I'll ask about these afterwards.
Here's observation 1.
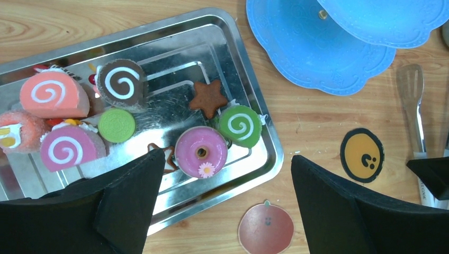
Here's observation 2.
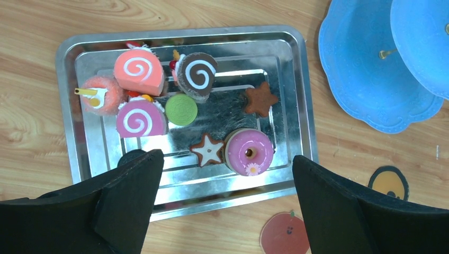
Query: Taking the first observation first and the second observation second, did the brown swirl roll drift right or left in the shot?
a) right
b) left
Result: a
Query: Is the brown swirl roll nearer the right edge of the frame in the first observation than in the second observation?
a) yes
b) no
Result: b
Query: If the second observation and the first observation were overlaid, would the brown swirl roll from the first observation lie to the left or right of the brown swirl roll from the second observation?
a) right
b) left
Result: b
